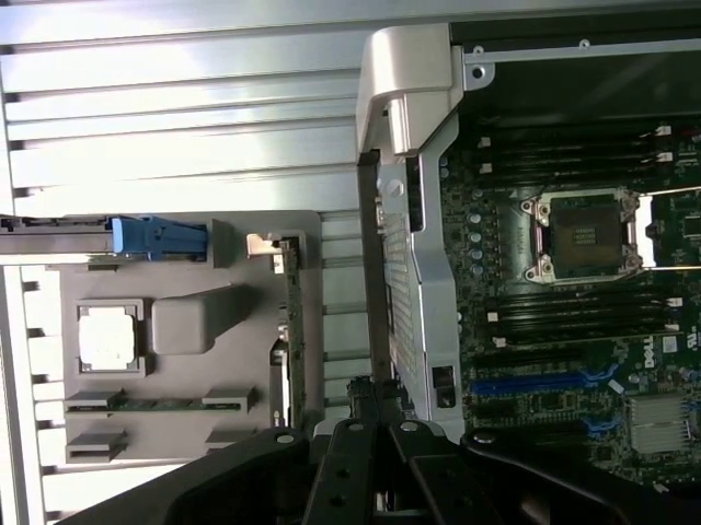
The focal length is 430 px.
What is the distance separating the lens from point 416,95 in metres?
0.199

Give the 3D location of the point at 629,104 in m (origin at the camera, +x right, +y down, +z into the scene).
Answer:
(0.202, -0.118, 0.307)

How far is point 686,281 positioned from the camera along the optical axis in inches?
13.86

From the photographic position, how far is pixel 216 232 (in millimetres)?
329

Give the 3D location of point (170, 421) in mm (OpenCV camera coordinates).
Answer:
(-151, 130, 362)

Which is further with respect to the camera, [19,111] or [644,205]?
[19,111]

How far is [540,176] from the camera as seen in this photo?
34.5 cm

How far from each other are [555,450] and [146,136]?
1.416 feet

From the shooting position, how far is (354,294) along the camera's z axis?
0.367m

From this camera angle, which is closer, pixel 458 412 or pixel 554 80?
pixel 458 412

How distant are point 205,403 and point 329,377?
0.334ft

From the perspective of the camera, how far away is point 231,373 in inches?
14.22

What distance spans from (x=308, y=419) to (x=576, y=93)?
0.309 metres

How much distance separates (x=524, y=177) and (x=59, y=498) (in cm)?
47.9

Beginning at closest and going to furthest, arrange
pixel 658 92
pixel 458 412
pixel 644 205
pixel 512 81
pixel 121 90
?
pixel 458 412 → pixel 512 81 → pixel 658 92 → pixel 644 205 → pixel 121 90

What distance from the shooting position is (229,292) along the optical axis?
314 mm

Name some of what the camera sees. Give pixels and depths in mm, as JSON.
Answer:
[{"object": "processor socket", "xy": [586, 236], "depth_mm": 347}, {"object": "gpu", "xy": [291, 329], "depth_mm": 288}]

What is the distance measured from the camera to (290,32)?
35.7 cm
